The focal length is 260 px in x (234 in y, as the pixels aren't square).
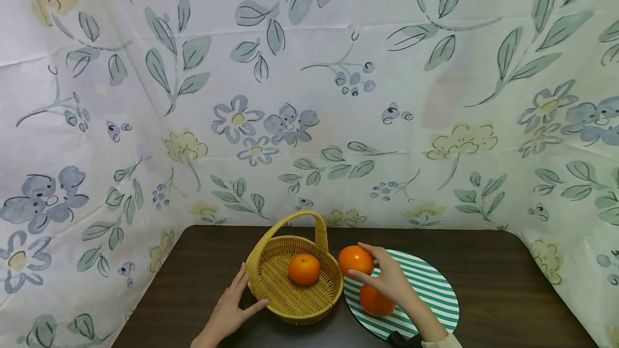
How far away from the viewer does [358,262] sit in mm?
556

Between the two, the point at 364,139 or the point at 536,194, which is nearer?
the point at 364,139

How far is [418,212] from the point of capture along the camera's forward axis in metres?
0.73

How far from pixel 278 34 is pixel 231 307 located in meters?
0.58

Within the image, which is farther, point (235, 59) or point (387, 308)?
point (387, 308)

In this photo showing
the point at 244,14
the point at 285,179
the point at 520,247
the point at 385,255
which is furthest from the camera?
the point at 520,247

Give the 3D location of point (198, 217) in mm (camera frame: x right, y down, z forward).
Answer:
(-350, 152, 797)

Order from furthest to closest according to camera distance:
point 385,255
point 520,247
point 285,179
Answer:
1. point 520,247
2. point 285,179
3. point 385,255

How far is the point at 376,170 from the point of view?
63.2 cm

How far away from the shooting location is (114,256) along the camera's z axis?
52.6 centimetres

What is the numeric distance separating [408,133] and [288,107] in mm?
261

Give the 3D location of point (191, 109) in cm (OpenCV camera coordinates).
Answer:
(-24.7, -14.9, 52.5)

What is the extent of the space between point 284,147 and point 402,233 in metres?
0.52

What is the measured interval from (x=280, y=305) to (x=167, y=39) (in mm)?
645

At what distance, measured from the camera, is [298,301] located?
0.61m

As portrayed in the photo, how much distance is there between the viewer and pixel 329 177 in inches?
25.66

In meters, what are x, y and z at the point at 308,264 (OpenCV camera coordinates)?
(-0.002, 0.235, 0.611)

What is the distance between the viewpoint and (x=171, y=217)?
736 mm

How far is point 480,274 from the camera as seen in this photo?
69.1 centimetres

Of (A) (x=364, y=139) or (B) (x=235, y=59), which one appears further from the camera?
(A) (x=364, y=139)

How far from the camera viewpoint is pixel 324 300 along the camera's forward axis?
0.60 m

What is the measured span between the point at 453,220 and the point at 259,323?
1.954ft

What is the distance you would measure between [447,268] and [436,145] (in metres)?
0.38
